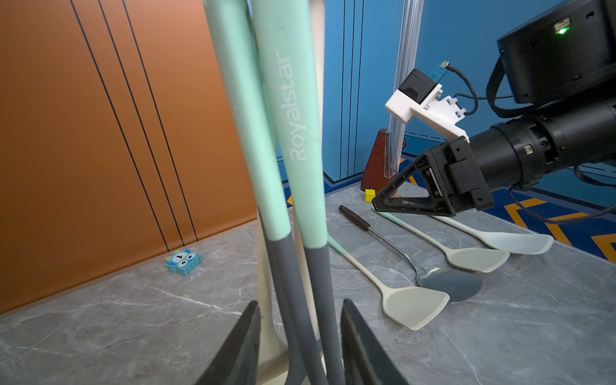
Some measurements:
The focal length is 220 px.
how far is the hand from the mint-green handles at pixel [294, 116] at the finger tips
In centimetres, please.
7.7

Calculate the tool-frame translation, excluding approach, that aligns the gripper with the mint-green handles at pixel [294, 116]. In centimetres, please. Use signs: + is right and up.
-0.3, 7.6

